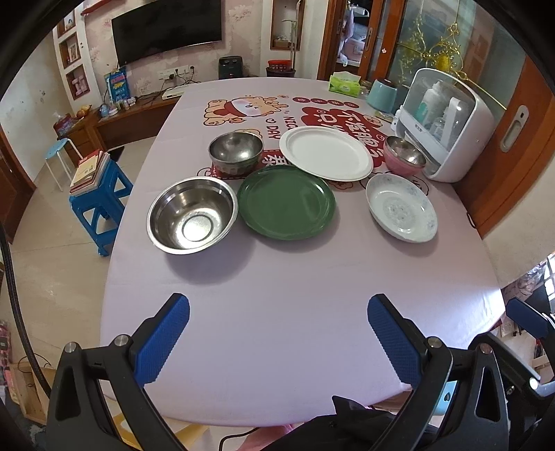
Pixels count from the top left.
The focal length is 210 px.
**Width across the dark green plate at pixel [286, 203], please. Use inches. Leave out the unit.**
6.9

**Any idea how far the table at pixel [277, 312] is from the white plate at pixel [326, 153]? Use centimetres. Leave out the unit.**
38.6

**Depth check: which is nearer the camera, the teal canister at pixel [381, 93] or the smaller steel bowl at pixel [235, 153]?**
smaller steel bowl

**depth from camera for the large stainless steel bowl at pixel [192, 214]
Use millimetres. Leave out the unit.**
370

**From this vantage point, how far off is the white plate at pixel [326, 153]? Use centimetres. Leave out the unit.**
48.6

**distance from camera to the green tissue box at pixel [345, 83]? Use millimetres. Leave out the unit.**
708

